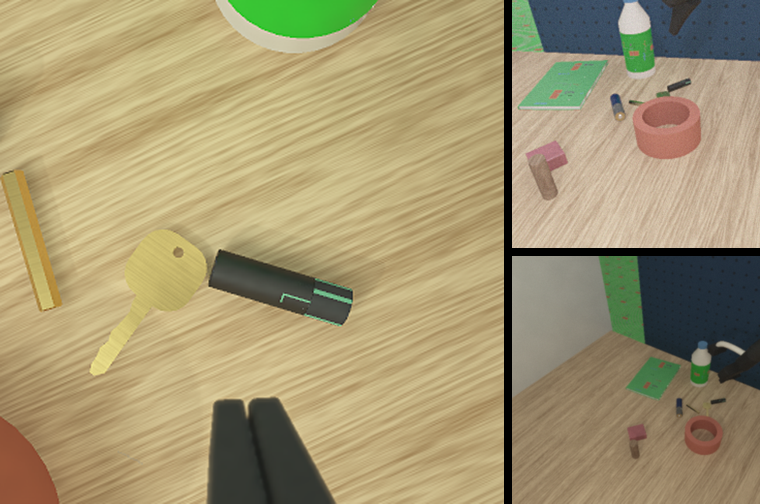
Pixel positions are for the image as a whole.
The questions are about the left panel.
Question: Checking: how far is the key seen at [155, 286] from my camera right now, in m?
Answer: 0.219 m

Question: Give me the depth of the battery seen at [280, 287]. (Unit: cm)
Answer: 21.3 cm

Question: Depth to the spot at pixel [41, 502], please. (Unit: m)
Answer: 0.199 m

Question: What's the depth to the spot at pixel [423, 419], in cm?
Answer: 23.2 cm

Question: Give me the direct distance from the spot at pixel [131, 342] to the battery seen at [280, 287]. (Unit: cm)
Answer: 6.0 cm

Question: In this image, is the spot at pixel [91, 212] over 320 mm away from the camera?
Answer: No

